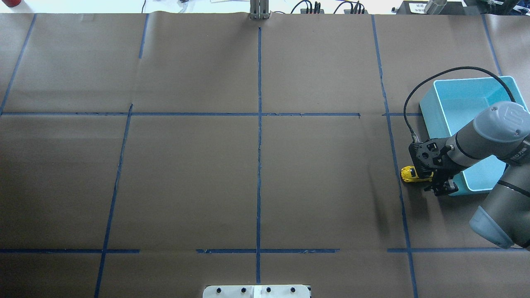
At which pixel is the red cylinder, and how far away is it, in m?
(11, 3), 1.160 m
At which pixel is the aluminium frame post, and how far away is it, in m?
(259, 9), 0.993 m
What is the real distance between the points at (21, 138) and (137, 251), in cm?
50.2
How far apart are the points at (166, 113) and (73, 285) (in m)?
0.510
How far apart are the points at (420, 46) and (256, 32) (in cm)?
56.2
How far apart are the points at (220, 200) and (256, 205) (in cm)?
10.0
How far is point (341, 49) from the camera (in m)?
0.985
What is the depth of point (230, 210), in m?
0.793
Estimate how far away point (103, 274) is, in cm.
73.4
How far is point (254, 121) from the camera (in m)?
0.890
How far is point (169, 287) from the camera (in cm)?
72.5
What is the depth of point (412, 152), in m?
0.673
